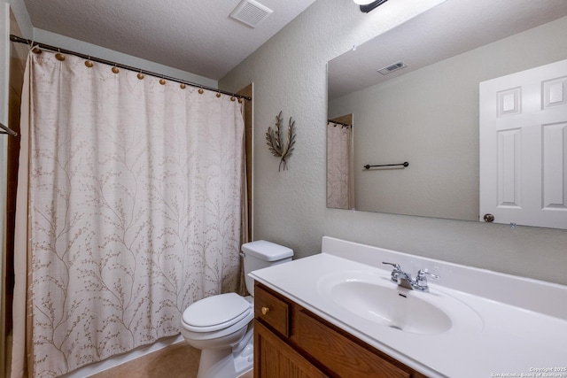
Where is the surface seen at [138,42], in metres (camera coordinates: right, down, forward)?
(-1.17, -1.18, 1.93)

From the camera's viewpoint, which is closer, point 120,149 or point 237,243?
point 120,149

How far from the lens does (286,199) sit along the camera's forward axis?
5.65 ft

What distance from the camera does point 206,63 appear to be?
7.38 feet

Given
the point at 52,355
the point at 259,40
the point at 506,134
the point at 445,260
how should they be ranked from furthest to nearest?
the point at 259,40, the point at 52,355, the point at 445,260, the point at 506,134

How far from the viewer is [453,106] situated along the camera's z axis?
3.10 feet

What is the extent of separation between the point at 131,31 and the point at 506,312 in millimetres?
2628

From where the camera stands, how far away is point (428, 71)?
1.03 m

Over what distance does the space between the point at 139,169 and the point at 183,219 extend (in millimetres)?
465

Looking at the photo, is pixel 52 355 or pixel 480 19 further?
pixel 52 355

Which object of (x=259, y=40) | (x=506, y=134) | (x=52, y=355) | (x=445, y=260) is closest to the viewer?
(x=506, y=134)

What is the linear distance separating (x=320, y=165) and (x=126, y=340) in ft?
5.71

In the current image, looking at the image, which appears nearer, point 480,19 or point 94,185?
point 480,19

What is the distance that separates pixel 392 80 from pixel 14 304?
7.41 ft

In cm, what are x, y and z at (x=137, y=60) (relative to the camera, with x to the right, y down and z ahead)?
(-134, -118, 218)

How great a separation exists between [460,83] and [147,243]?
197 cm

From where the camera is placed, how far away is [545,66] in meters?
0.75

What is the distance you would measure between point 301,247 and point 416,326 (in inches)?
32.4

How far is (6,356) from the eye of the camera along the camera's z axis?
4.35ft

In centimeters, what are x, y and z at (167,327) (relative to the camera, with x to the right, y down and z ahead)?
(-86, 103, 177)

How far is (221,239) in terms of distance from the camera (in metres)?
2.01

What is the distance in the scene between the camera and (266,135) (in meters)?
1.92

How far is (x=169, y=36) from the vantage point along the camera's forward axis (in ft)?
6.03
